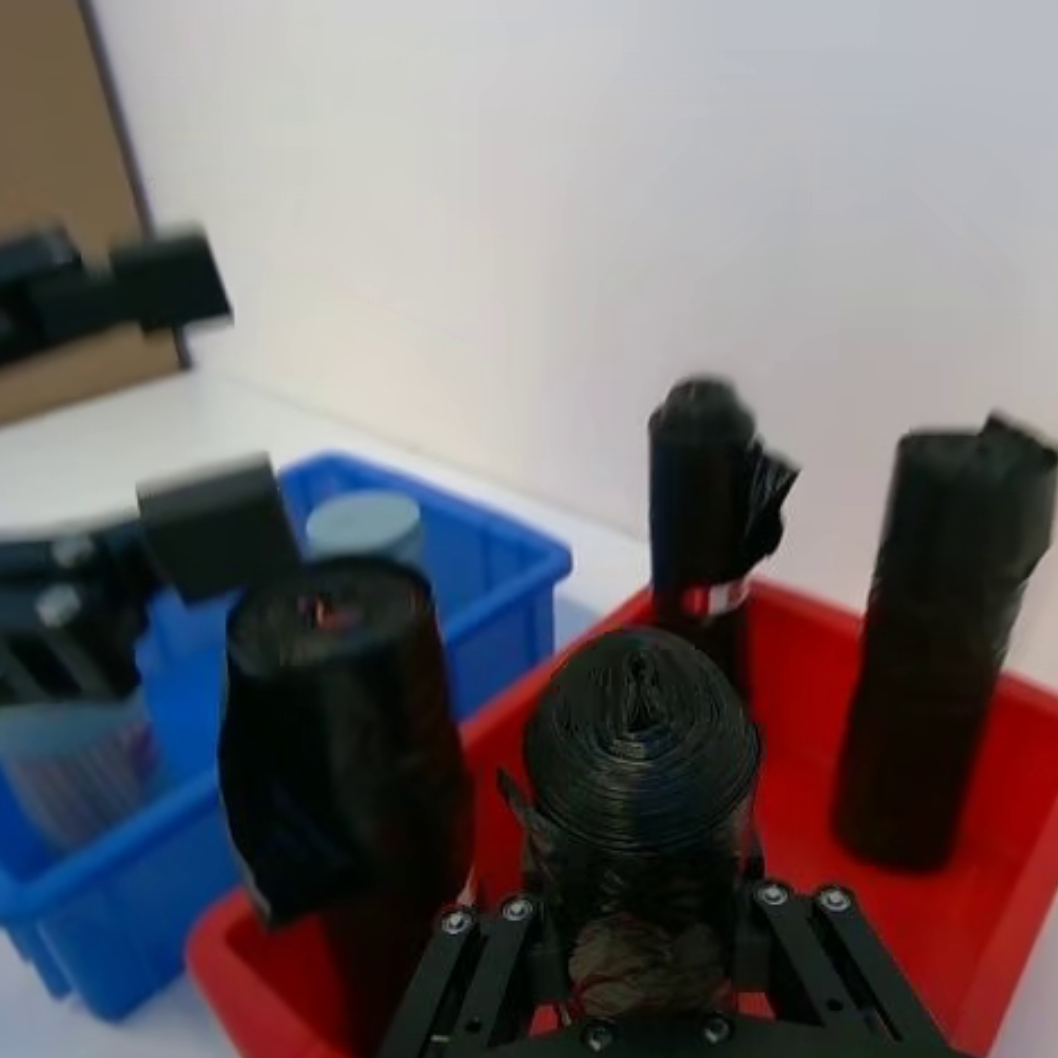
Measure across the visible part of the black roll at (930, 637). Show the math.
Physical size ~ 4.4 cm
Endpoints: (864, 625), (1006, 652)
Apparent size = sqrt((1006 - 864)**2 + (652 - 625)**2) = 145 px
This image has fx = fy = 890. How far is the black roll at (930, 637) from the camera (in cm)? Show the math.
Depth = focal length * physical size / apparent size = 890 * 4.4 / 145 = 27.0 cm
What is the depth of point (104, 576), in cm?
11.9
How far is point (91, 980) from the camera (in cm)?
27.0
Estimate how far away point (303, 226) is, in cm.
62.0
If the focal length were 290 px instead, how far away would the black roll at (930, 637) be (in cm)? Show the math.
Depth = focal length * physical size / apparent size = 290 * 4.4 / 145 = 8.8 cm
